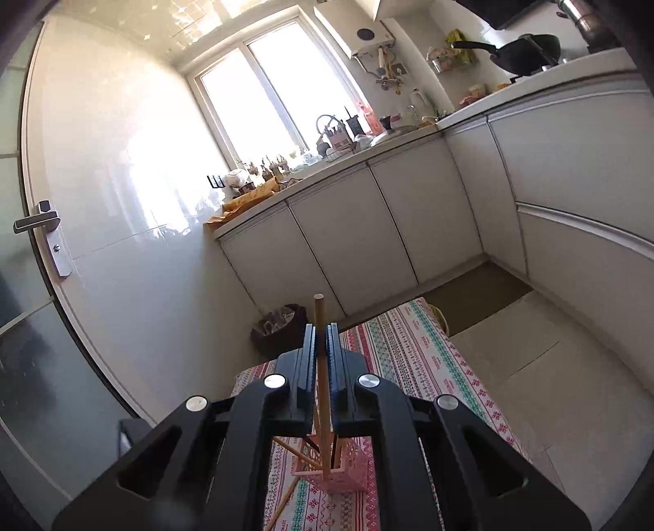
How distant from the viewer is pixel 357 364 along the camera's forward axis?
8.6 cm

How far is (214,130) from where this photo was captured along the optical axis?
1586mm

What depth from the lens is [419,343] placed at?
52.6cm

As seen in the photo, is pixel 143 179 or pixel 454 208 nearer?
pixel 143 179

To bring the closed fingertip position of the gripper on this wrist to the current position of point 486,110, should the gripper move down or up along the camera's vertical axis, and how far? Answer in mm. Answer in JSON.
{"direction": "up", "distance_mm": 546}

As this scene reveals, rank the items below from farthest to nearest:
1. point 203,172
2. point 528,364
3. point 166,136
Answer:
point 203,172 > point 166,136 > point 528,364

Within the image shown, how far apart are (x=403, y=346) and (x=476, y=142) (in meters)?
0.797

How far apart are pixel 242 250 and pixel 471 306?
1.101m

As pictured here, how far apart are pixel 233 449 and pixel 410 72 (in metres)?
1.902

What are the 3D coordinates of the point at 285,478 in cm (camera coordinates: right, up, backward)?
(-6.8, -38.0, -34.2)

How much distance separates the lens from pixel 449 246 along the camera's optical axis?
1135 mm

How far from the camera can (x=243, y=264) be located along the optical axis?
3.969 feet

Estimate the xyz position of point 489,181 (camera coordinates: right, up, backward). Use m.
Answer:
(0.659, 0.353, -0.789)

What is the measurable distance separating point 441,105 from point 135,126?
1663 millimetres

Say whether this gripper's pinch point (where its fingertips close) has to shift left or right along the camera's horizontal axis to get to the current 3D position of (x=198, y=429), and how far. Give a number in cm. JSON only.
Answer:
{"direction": "left", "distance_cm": 3.5}

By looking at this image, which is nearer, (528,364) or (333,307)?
(528,364)

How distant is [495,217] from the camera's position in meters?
0.879

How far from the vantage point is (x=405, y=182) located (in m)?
1.047

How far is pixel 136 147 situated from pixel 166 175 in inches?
8.42

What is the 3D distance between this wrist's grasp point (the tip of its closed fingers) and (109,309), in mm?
669

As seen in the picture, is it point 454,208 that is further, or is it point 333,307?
point 333,307

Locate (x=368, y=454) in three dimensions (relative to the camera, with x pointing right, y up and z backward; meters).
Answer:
(0.077, -0.308, -0.335)

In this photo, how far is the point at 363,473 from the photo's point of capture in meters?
0.288

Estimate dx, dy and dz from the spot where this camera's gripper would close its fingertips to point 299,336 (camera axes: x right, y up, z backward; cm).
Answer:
(-10.1, -24.8, -93.4)

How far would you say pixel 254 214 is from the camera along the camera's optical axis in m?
1.114

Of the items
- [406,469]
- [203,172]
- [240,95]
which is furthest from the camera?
[240,95]

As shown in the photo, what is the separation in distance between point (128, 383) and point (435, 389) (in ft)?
1.993
